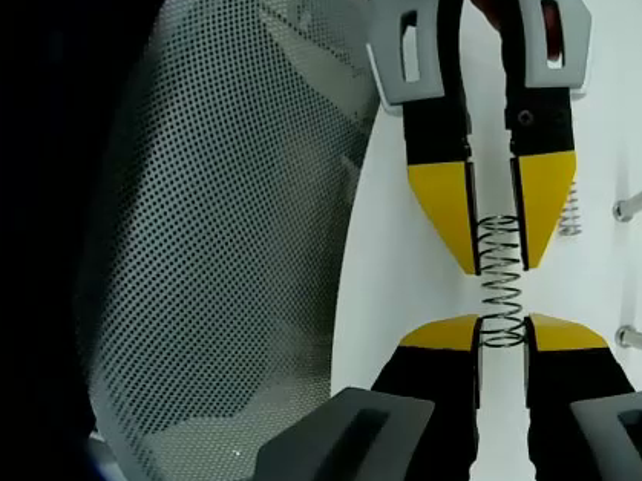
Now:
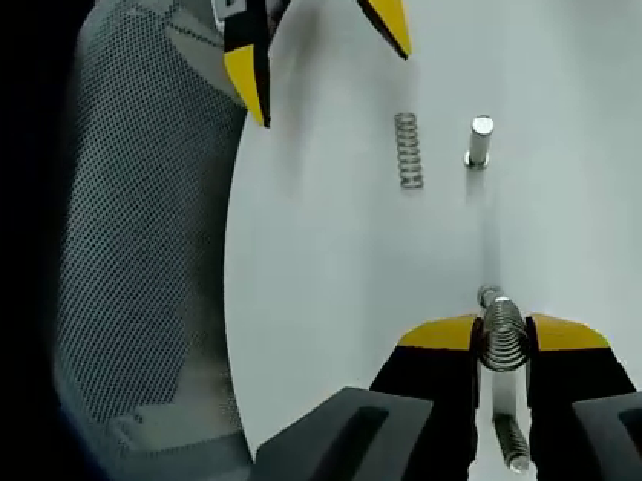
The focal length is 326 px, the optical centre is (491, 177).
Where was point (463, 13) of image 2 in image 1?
[599, 59]
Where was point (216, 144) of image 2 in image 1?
[327, 160]
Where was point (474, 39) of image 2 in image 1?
[612, 89]
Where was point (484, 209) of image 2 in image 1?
[628, 257]
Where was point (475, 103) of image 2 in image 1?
[619, 155]
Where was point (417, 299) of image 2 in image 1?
hidden
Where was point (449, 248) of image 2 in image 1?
[597, 292]
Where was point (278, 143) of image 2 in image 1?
hidden
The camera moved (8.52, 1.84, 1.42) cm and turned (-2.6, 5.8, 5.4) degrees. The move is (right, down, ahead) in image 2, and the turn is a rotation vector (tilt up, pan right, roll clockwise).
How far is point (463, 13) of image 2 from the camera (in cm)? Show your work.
In image 1: (599, 59)
Lens distortion: too large to triangulate
Depth by eye ≈ 26.5 cm
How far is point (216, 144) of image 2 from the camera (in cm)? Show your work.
In image 1: (327, 160)
Lens distortion: too large to triangulate
Depth by eye ≈ 20.9 cm
